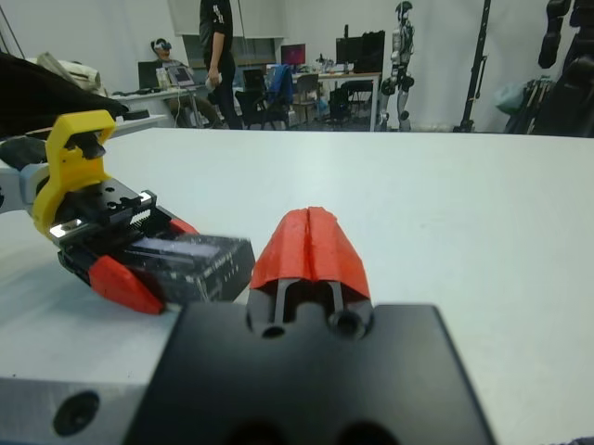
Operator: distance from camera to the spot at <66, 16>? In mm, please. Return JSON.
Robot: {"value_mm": 1974}
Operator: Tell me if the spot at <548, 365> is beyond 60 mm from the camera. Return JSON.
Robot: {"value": true}
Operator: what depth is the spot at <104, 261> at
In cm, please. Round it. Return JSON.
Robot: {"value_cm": 19}
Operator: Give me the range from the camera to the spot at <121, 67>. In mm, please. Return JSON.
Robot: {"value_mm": 2363}
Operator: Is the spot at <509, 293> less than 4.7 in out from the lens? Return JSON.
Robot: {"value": false}
